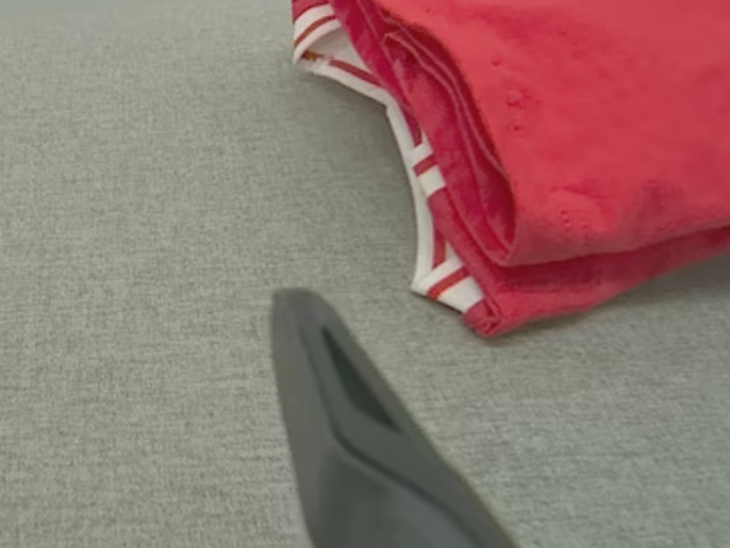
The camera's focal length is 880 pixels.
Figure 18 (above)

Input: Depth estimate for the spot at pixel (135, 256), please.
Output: 26.0 cm
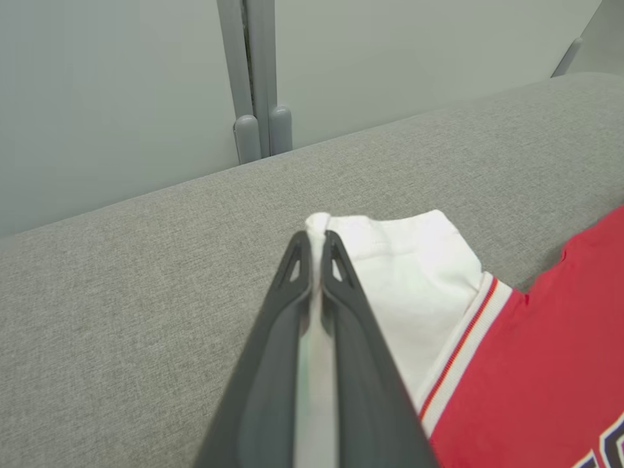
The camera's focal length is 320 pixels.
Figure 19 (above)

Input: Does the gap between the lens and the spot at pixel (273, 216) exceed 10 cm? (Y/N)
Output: Y
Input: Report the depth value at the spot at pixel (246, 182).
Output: 27.2 cm
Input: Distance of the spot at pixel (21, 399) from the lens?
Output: 15.7 cm
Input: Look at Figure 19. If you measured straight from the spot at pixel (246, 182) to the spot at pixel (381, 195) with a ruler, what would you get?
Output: 11.5 cm
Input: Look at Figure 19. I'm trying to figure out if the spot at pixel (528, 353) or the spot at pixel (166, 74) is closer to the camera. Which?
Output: The spot at pixel (528, 353)
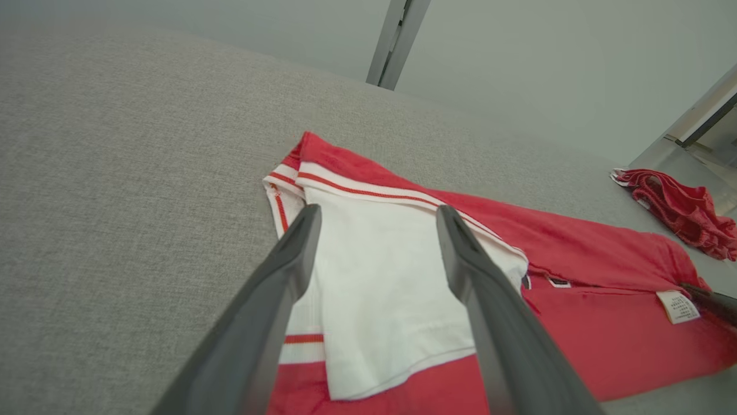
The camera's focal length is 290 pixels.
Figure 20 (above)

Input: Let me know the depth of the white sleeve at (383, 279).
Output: 19.7 cm
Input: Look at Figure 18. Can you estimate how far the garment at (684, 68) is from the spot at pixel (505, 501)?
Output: 12.7 cm
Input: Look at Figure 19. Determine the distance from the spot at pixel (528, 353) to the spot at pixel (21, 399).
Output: 27.4 cm
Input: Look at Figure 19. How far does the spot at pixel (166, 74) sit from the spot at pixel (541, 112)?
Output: 47.6 cm
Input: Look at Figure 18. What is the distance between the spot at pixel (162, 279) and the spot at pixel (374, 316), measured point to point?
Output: 6.0 cm
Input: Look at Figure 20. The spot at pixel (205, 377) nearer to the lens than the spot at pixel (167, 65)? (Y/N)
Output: Y
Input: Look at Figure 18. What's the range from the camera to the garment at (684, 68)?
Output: 26.7 cm
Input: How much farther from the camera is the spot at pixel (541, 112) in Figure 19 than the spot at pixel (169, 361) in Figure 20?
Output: 23.0 cm
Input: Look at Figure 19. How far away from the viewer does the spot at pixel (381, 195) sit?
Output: 25.7 cm
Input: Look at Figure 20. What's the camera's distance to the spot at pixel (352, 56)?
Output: 64.7 cm
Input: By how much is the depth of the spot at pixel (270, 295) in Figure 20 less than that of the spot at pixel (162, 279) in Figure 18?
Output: 18.1 cm
